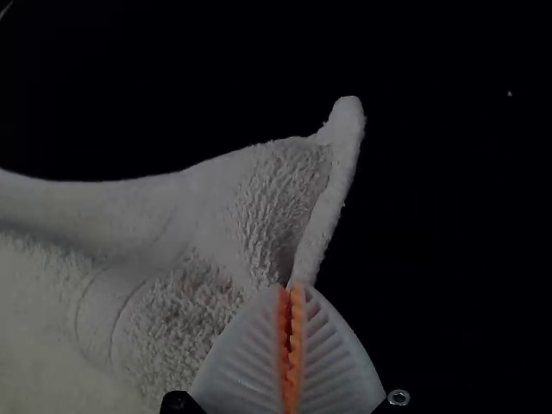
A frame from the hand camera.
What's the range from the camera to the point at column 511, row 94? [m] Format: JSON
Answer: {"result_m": 0.190}
